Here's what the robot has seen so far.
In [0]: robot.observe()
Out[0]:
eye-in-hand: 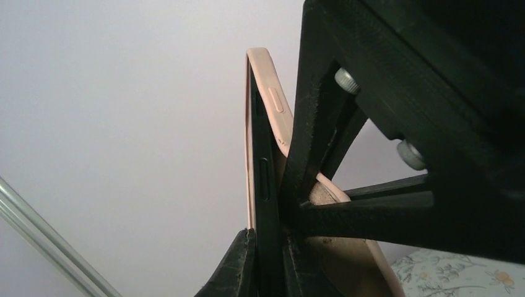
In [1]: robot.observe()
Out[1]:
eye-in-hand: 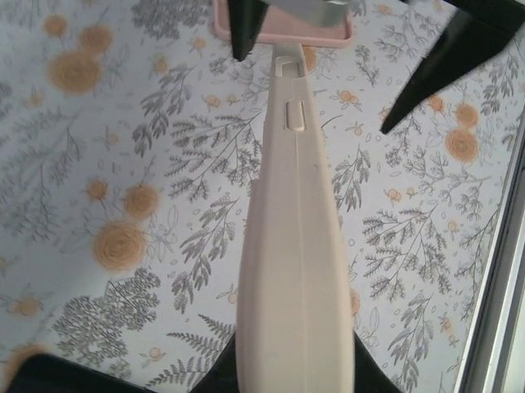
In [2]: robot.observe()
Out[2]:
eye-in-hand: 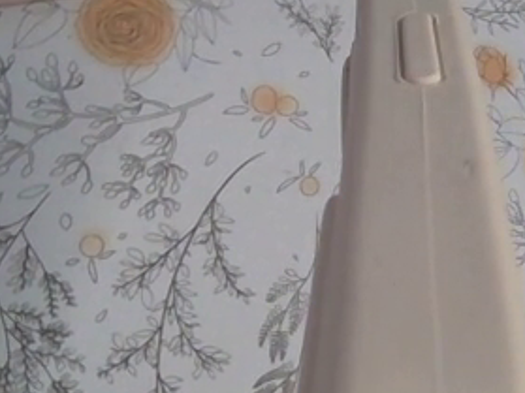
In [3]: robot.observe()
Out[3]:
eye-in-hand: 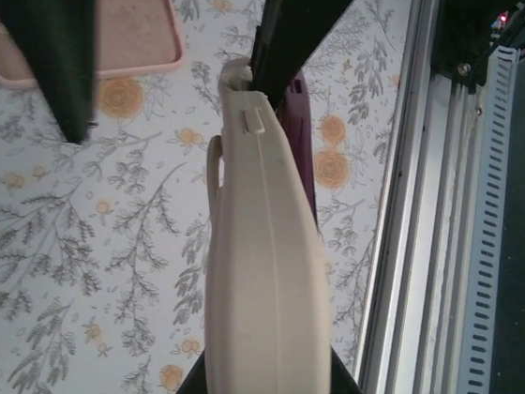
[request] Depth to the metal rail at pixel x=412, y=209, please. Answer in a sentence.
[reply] The metal rail at pixel x=412, y=209 sits 41.7 centimeters from the camera.
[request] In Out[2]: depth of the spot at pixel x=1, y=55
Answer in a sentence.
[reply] The estimated depth of the spot at pixel x=1, y=55 from the camera is 35.1 centimeters.
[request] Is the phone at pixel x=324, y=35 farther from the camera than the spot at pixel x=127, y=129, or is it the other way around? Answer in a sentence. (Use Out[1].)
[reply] Out of the phone at pixel x=324, y=35 and the spot at pixel x=127, y=129, the one further from the camera is the phone at pixel x=324, y=35.
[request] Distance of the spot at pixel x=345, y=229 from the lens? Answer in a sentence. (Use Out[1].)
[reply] Seen from the camera, the spot at pixel x=345, y=229 lies at a depth of 33.2 centimeters.
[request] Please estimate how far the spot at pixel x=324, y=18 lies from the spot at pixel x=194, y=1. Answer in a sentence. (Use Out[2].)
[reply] Measured in 3D, the distance from the spot at pixel x=324, y=18 to the spot at pixel x=194, y=1 is 5.7 centimeters.
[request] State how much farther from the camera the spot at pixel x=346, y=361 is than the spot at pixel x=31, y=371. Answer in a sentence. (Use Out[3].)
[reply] The range offset of the spot at pixel x=346, y=361 beyond the spot at pixel x=31, y=371 is 7.9 centimeters.
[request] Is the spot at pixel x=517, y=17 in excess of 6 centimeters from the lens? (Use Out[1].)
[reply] Yes
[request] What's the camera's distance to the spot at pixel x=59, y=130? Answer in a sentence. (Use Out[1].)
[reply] Relative to the camera, the spot at pixel x=59, y=130 sits at a depth of 32.6 centimeters.
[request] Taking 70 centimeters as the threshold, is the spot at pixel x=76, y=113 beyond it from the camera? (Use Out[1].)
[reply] No
